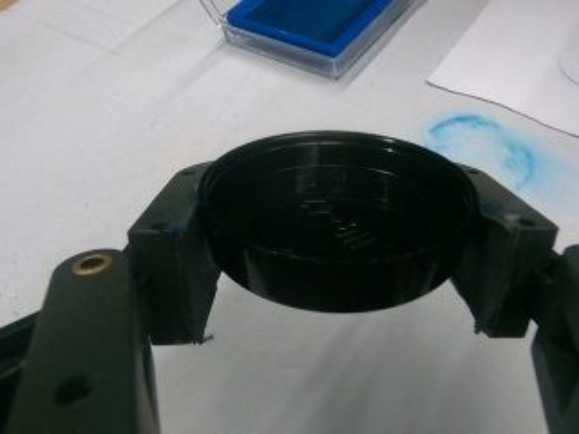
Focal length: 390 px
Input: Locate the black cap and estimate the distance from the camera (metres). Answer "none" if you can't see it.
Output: (x=335, y=217), 0.088 meters
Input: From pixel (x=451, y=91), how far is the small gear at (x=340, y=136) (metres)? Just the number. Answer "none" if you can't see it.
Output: none
